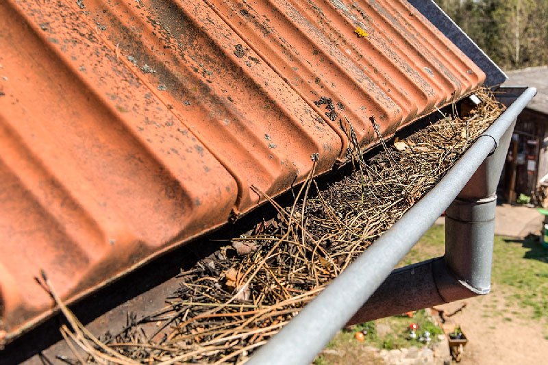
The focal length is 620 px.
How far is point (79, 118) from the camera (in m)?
0.74
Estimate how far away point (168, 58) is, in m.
0.88
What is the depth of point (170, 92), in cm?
84.7
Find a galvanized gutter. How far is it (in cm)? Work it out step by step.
Location: (381, 258)
Edge pixels: (276, 363), (535, 90)
Size in pixels = sqrt((535 - 276)^2 + (363 - 90)^2) = 376 px
Actual size: about 40.0 cm
Depth = focal length * actual size / size in pixels = 620 * 40.0 / 376 = 66.0 cm
